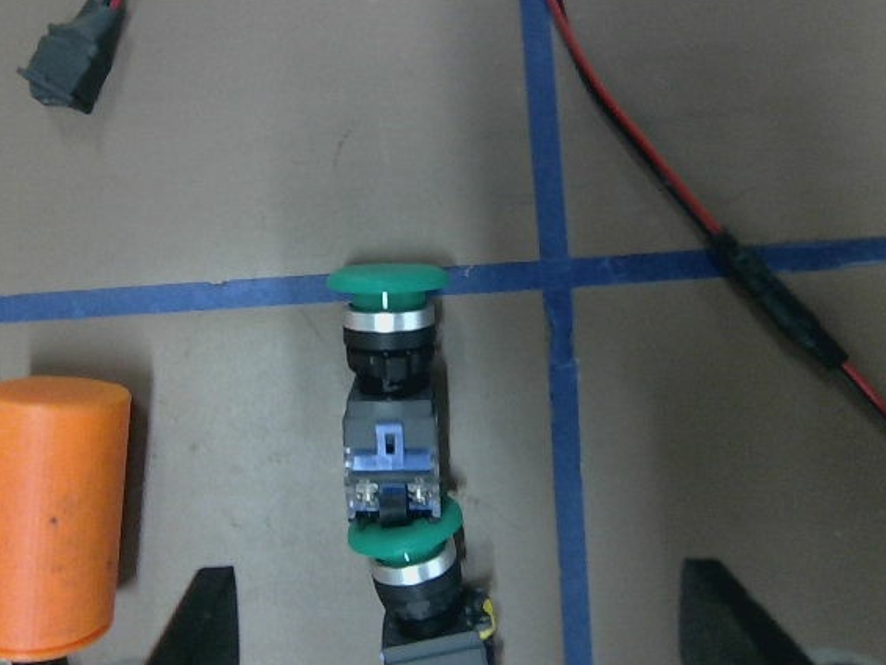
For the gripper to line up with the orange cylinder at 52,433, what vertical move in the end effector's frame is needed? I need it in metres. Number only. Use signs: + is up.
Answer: 0.016
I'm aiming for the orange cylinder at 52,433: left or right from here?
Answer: left
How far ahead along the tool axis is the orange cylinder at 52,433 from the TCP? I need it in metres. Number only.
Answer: 0.061
